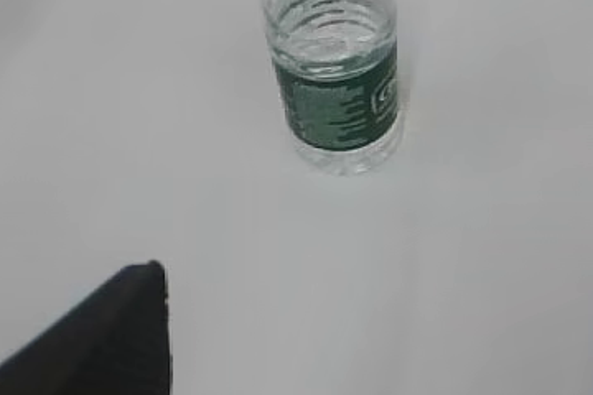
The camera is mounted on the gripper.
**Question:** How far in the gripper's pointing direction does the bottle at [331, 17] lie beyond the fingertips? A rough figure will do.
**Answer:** ~23 centimeters.

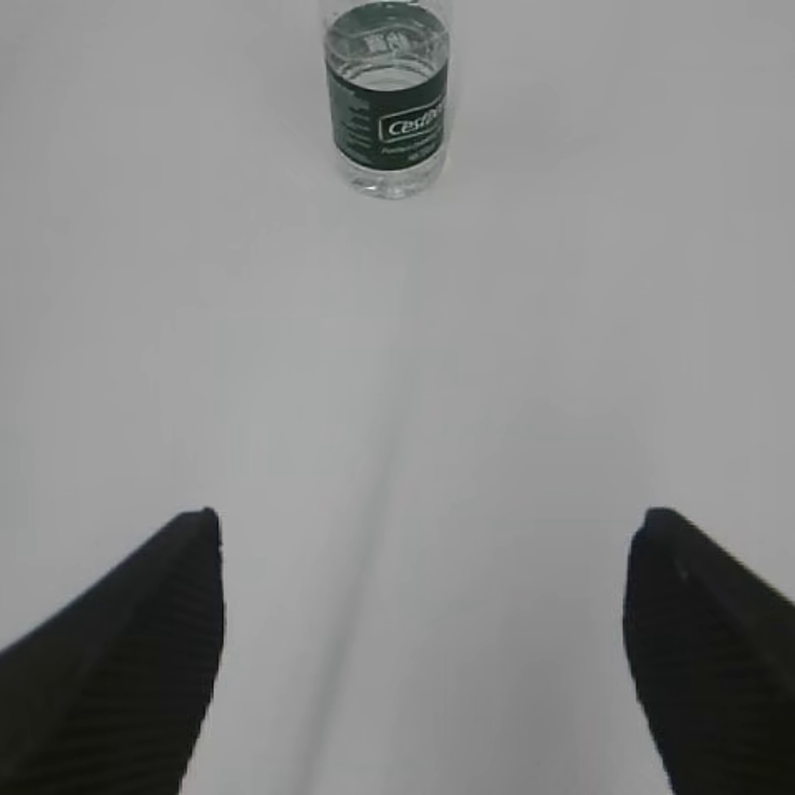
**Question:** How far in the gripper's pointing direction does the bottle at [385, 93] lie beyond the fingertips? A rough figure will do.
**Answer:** ~30 centimeters.

